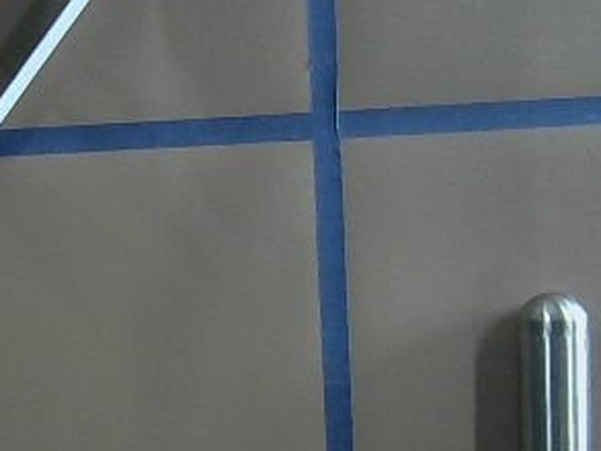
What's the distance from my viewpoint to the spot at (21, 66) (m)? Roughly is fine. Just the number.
0.34

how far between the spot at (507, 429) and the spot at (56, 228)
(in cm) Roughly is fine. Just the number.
18

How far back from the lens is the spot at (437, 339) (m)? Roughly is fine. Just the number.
0.35

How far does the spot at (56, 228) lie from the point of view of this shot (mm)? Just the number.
344

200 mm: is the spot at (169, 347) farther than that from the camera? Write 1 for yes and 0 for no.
1

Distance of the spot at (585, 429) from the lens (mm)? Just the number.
338

